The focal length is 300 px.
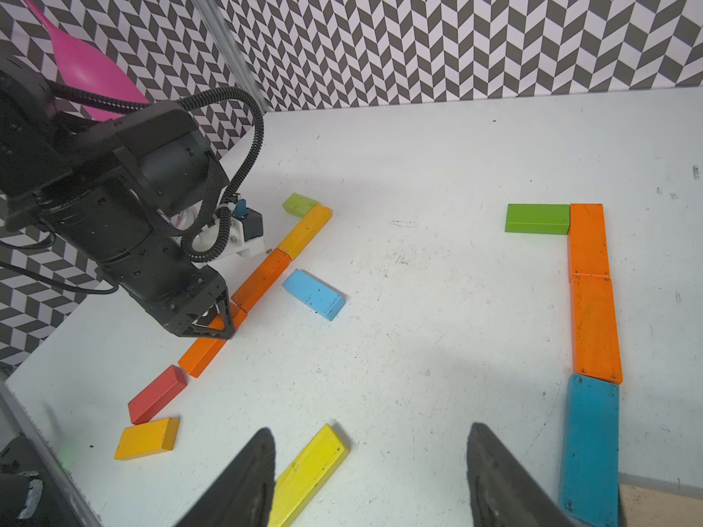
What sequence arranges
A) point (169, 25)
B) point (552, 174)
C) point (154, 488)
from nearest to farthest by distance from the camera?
point (154, 488), point (552, 174), point (169, 25)

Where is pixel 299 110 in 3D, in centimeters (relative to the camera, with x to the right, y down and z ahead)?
(-12.3, -34.6, 72.4)

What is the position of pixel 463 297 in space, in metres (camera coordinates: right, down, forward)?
(0.114, 0.033, 0.299)

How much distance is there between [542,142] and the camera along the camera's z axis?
40.4 centimetres

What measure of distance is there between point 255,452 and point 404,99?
2.021 ft

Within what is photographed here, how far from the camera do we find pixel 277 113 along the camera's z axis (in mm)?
727

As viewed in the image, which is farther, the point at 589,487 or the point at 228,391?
the point at 228,391

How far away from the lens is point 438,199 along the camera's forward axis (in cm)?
39.4

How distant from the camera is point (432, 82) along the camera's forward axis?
1.741 feet

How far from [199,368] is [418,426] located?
250 mm

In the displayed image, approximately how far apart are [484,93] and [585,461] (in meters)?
0.50

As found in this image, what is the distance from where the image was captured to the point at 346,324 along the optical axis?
32.0 centimetres

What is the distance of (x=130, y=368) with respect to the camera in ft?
1.23

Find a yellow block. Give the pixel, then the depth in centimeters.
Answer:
[308,471], 23.7 centimeters

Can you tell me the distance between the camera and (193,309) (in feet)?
0.96

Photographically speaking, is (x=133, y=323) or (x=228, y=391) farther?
(x=133, y=323)

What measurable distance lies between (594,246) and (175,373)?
0.45 metres

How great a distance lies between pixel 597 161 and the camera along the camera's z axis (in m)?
0.36
